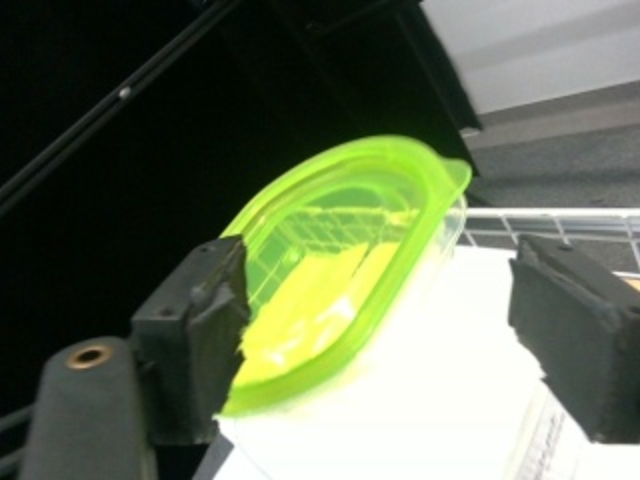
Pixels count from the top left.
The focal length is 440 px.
real distance the point at 603,161 to the point at 67,271 (meters) = 1.55
depth diff the point at 603,161 - the point at 101,273 (meters) = 0.33
distance between the point at 493,81 and the point at 101,273 (meters) = 1.53
the point at 67,271-to-point at 517,111 depth gap (meters) = 0.80
the point at 493,81 distance from lens (meters) = 1.68
the point at 533,169 distance from viewpoint (meters) = 1.51
measured depth of the point at 157,267 (meters) = 1.08
